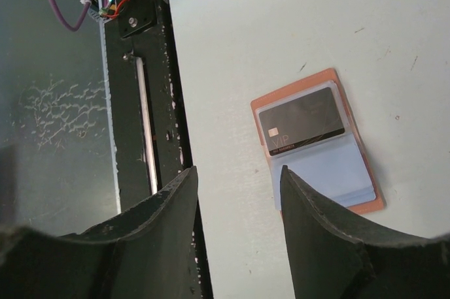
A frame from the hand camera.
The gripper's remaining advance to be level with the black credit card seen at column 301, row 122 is 0.13 metres.
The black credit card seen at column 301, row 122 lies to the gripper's right.
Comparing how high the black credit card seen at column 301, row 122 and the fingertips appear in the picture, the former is higher.
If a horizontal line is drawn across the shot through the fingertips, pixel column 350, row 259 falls below it.
